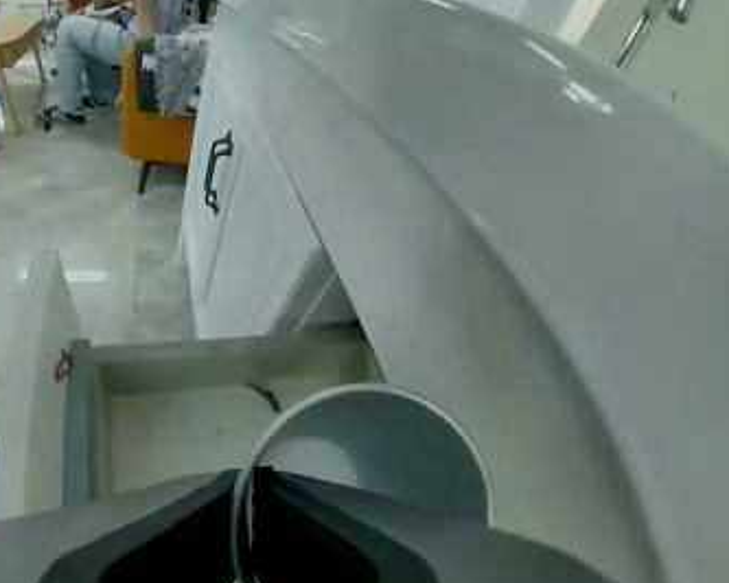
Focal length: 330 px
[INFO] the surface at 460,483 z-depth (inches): 4.7
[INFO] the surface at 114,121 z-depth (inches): 48.5
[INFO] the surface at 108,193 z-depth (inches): 37.2
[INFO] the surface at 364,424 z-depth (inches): 4.8
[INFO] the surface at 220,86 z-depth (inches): 18.5
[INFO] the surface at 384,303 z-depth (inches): 6.8
